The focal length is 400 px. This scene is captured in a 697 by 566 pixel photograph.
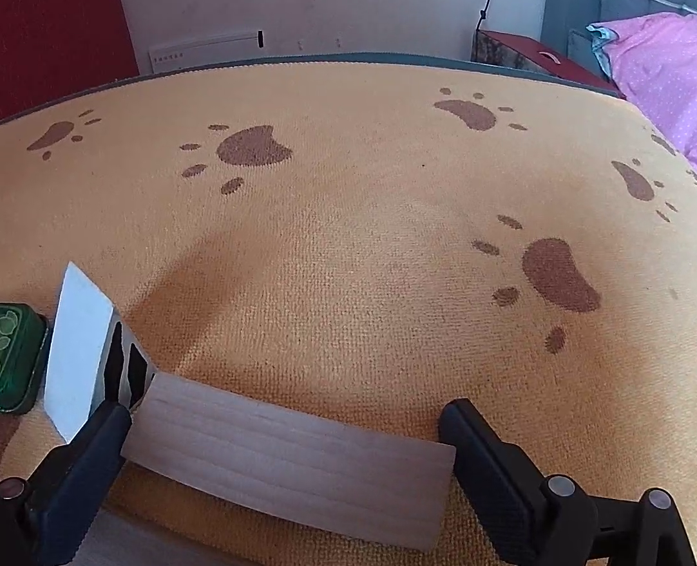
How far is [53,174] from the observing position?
0.191 meters

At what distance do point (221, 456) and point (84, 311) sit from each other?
0.056 m

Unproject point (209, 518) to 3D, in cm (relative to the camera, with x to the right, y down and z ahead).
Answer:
(-3.7, 6.7, 9.3)

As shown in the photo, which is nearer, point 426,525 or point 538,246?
point 426,525

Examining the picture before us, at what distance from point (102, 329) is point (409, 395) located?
0.305 feet

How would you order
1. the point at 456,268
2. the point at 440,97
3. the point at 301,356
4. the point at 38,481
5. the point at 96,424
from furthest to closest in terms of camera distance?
the point at 440,97 > the point at 456,268 > the point at 301,356 > the point at 96,424 > the point at 38,481

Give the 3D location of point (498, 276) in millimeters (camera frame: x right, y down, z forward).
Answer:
(62, -3, 154)

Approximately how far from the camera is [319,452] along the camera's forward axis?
3.77 inches

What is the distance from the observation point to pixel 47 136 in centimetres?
22.4

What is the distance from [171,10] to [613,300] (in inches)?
55.67

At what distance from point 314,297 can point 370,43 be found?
1.371m

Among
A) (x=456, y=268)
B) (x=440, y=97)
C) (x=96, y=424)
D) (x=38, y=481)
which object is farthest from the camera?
(x=440, y=97)

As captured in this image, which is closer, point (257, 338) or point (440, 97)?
point (257, 338)

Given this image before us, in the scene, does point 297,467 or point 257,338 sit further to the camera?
point 257,338

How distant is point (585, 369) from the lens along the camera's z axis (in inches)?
5.12

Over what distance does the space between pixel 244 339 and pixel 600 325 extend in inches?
5.63

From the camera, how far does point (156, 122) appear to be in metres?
0.222

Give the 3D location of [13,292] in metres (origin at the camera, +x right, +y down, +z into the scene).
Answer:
(-0.152, 0.003, 0.135)

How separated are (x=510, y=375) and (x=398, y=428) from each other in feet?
0.147

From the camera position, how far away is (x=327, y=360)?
0.420 feet

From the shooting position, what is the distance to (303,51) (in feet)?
3.973

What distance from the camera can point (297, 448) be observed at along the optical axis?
9.6 centimetres

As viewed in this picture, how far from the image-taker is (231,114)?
8.82 inches
